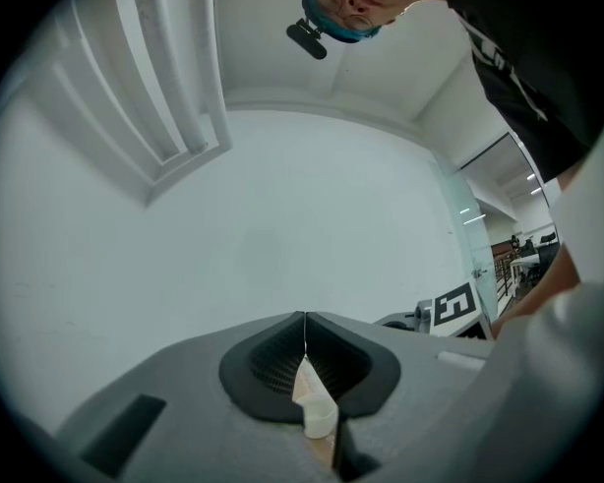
Question: I need the actual distance from the point at 398,197 to the point at 227,286, not the on-screen one. Report lengths in inches. Reply in plain English.
Answer: I get 47.4 inches.

Question: Report the depth value at the point at 364,284. Report lengths in inches. Reply in plain English.
Answer: It's 28.9 inches away.

Question: Is the distance from the camera to the point at 271,142 greater than the distance to the point at 288,258? (Y/N)
Answer: Y.

Question: Can you tell me whether the point at 398,197 or the point at 227,286 is closer to the camera? Reply in plain English.
Answer: Pretty sure it's the point at 227,286.

